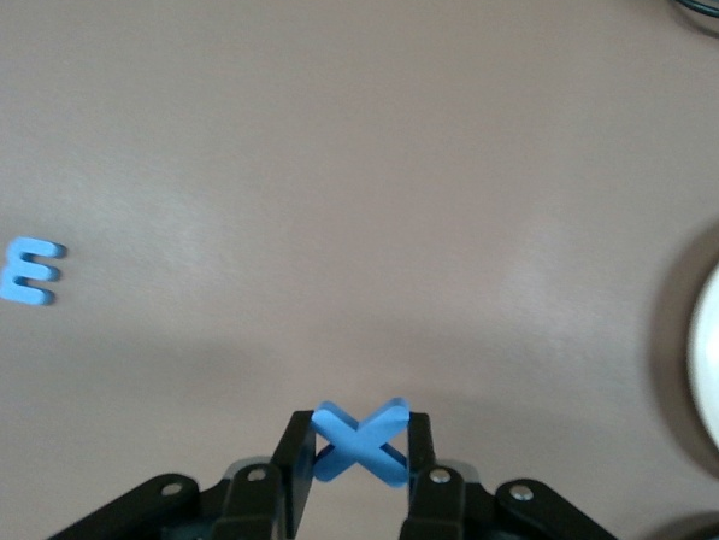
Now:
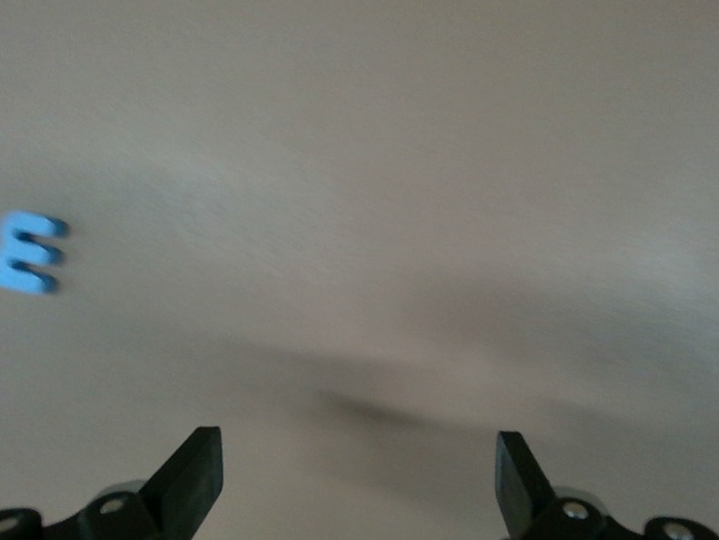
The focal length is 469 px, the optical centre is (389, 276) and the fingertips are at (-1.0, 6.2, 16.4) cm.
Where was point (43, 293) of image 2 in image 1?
[42, 304]
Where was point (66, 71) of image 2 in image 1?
[72, 126]
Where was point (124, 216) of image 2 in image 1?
[118, 242]
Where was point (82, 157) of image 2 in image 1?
[83, 194]
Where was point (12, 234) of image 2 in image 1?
[18, 255]
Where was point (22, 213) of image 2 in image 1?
[28, 238]
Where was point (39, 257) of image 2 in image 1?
[40, 274]
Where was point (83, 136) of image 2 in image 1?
[85, 178]
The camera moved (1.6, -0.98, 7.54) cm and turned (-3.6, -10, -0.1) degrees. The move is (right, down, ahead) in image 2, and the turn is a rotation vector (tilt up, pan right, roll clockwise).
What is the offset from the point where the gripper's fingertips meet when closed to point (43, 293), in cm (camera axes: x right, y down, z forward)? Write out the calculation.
In image 1: (42, 304)
Lens distortion: small
Without the rotation = (42, 304) rotated by (3.6, 10, 0.1) degrees = (156, 273)
Parallax in x = 156 - 43 = 113 px
Pixels from centre = 156 - 389 = -233 px
Depth = (focal length * move right - pixels from centre * move ahead) / parallax = (469 * 1.6 - (-233) * 7.54) / 113 = (750.4 - (-1756.82)) / 113 = 2507.22 / 113 = 22.2 cm
Right of the camera ~ -16.6 cm
Down from the camera ~ 0.8 cm
From the fingertips = (right, down, depth) - fingertips = (-16.6, 0.8, 22.2) - (-1.0, 6.2, 16.4) = (-15.6, -5.4, 5.8) cm
Would closing now pinch that exact spot? no
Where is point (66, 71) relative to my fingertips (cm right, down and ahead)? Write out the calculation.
In image 1: (72, 126)
Lens distortion: small
Without the rotation = (72, 126) rotated by (3.6, 10, 0.1) degrees = (175, 108)
Parallax in x = 175 - 66 = 109 px
Pixels from centre = 175 - 389 = -214 px
Depth = (focal length * move right - pixels from centre * move ahead) / parallax = (469 * 1.6 - (-214) * 7.54) / 109 = (750.4 - (-1613.56)) / 109 = 2363.96 / 109 = 21.7 cm
Right of the camera ~ -15.1 cm
Down from the camera ~ -9.6 cm
From the fingertips = (right, down, depth) - fingertips = (-15.1, -9.6, 21.7) - (-1.0, 6.2, 16.4) = (-14.1, -15.8, 5.3) cm
Would closing now pinch that exact spot? no
